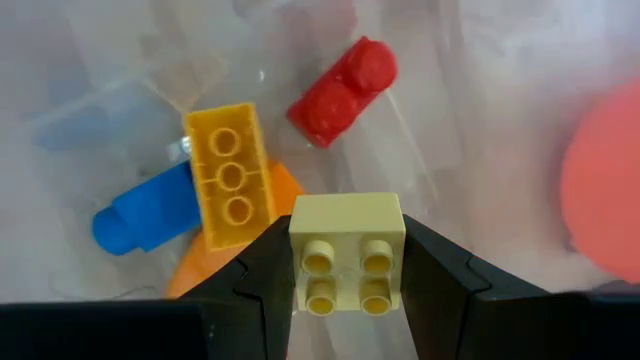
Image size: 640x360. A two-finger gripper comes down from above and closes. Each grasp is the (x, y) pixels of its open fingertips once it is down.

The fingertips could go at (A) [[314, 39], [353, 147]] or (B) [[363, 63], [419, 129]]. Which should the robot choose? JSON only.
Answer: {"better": "A", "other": "finger_hits_object"}

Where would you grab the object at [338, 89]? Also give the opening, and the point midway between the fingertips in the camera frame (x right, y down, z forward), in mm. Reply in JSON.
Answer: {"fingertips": [[303, 64], [364, 125]], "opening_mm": 52, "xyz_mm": [10, -50, 196]}

